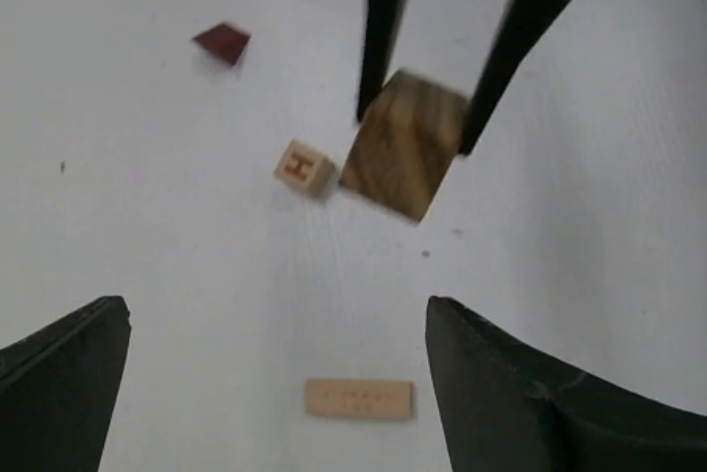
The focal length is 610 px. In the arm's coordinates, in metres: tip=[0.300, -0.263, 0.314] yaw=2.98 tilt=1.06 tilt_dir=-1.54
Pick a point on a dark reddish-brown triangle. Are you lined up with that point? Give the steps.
Dark reddish-brown triangle: at (223, 41)
Going straight down, the gripper lands at: (428, 322)
Error right in the picture ≈ -0.146 m
Error up in the picture ≈ 0.220 m
Picture right, in the arm's axes = (cos(yaw), sin(yaw)) = (cos(2.98), sin(2.98)) = (-0.987, 0.161)
Picture up, in the arm's axes = (-sin(yaw), cos(yaw)) = (-0.161, -0.987)
Move = error right × picture right + error up × picture up = -0.146 × (-0.987, 0.161) + 0.220 × (-0.161, -0.987) = (0.109, -0.241) m
New position = tip + move = (0.300, -0.263) + (0.109, -0.241) = (0.409, -0.504) m
Length of the move = √(0.109² + (-0.241)²) = 0.265 m
Lined up (within 0.02 m)? 0.265 ≥ 0.02, so no
